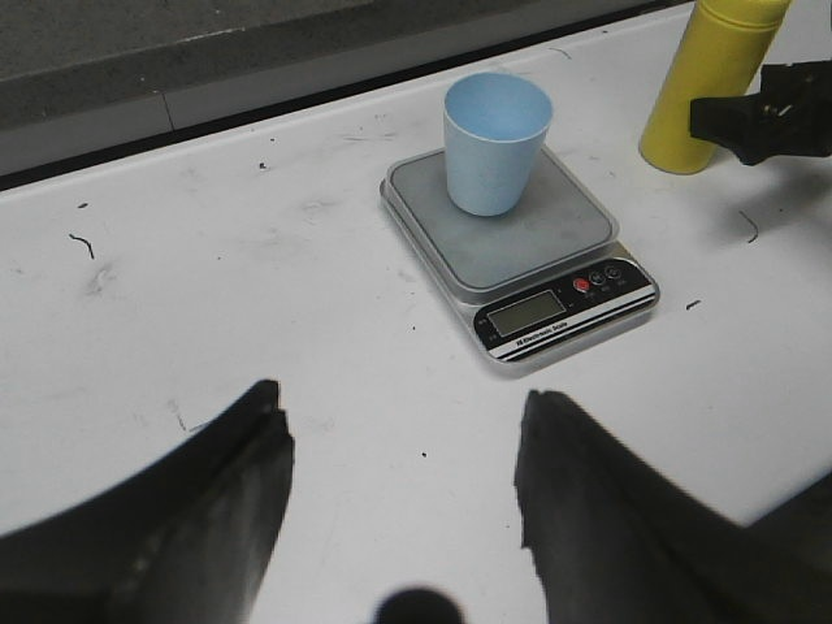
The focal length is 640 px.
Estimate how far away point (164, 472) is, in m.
0.08
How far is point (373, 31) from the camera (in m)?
0.59
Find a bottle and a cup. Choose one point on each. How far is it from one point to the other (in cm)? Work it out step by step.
Bottle: at (729, 33), depth: about 47.3 cm
Cup: at (498, 113), depth: about 47.3 cm
Gap in the image plane: about 18.0 cm
Depth gap = 47.3 - 47.3 = 0.0 cm
Straight-line distance = sqrt(gap in the image plane^2 + depth gap^2) = sqrt(18.0^2 + 0.0^2) = 18.0 cm
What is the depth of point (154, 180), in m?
0.55
